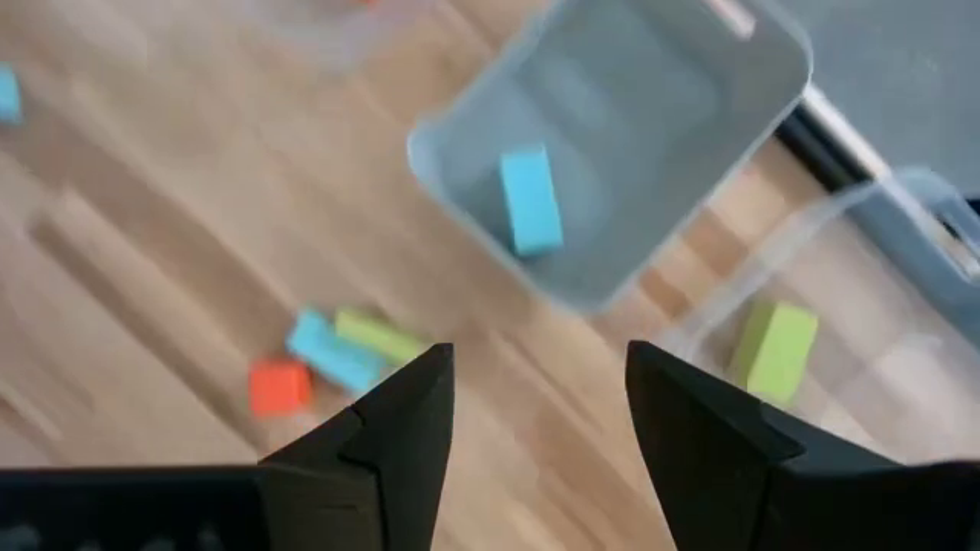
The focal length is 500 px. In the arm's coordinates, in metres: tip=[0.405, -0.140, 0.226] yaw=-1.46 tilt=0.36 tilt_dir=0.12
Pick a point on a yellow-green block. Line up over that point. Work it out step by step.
Yellow-green block: pixel (774, 351)
Spot straight below the gripper: (517, 303)
Error right in the picture ≈ 0.162 m
Error up in the picture ≈ -0.029 m
Picture right, in the arm's axes = (cos(yaw), sin(yaw)) = (cos(-1.46), sin(-1.46)) = (0.111, -0.994)
Picture up, in the arm's axes = (-sin(yaw), cos(yaw)) = (0.994, 0.111)
Move = error right * picture right + error up * picture up = 0.162 * (0.111, -0.994) + (-0.029) * (0.994, 0.111) = (-0.011, -0.164) m
Target = tip + move = (0.405, -0.140) + (-0.011, -0.164) = (0.394, -0.304) m
Length of the move = sqrt((-0.011)^2 + (-0.164)^2) = 0.164 m
Lined up before the move (within 0.02 m)? 0.164 >= 0.02, so no
